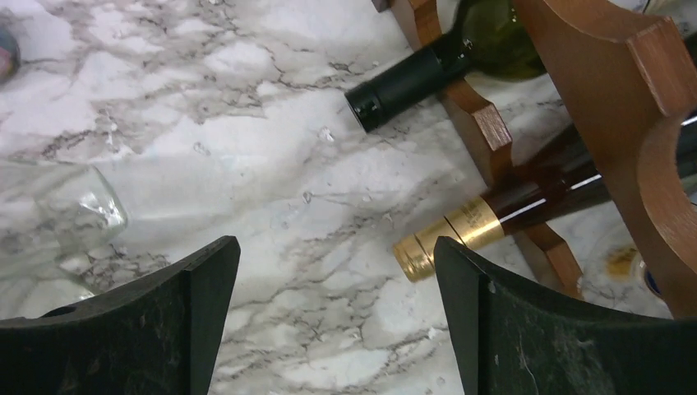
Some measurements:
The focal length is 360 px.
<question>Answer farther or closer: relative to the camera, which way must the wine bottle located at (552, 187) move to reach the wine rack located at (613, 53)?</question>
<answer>closer</answer>
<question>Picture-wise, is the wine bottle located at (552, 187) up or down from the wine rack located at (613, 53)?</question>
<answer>down</answer>
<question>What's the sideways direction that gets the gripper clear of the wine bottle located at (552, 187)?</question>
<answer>left</answer>
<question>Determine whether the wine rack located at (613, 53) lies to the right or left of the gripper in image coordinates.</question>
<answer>right</answer>
